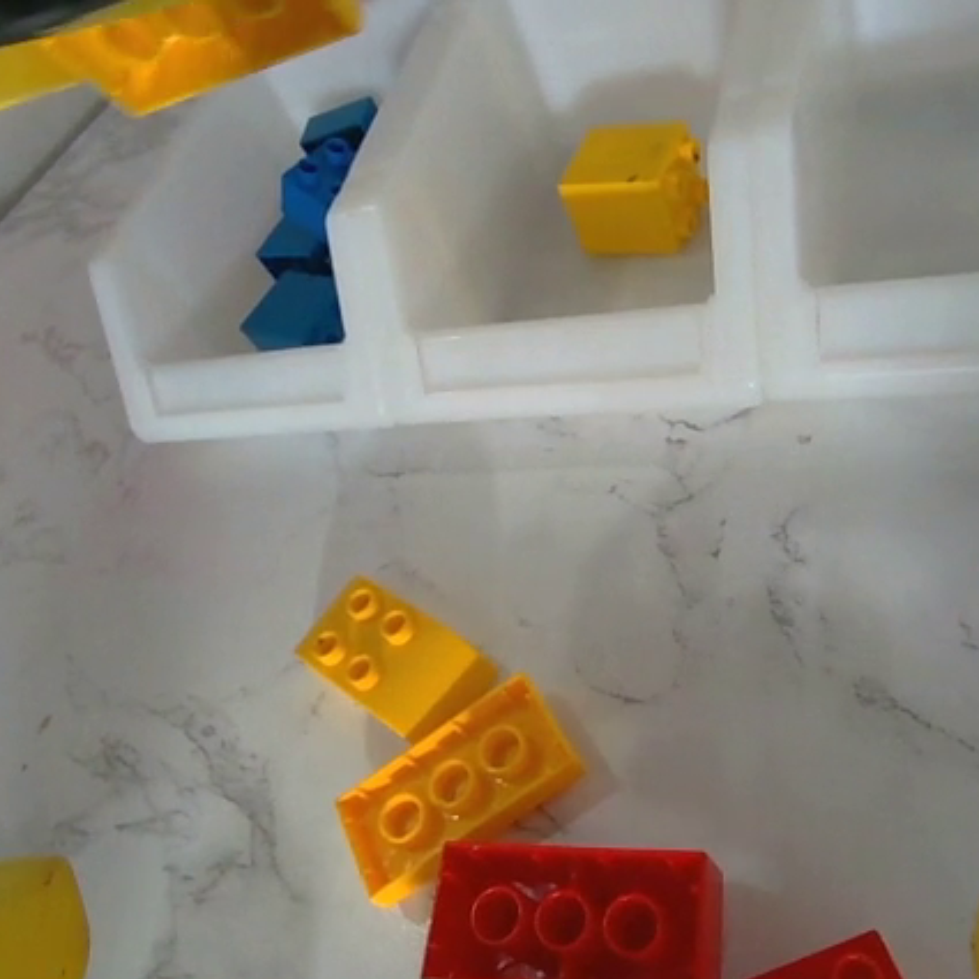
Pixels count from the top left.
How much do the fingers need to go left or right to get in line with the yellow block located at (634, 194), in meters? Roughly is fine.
0.03 to the right
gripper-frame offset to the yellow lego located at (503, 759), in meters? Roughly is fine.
0.01 to the left / 0.08 down / 0.13 forward
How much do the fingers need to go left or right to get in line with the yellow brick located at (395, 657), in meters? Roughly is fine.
0.04 to the left
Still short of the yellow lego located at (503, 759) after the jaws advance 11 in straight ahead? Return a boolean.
False
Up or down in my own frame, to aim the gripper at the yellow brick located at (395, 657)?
down
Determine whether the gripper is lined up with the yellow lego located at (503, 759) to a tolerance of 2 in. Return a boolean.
False
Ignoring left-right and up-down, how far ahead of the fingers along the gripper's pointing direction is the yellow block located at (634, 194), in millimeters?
263
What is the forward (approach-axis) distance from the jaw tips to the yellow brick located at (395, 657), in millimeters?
154
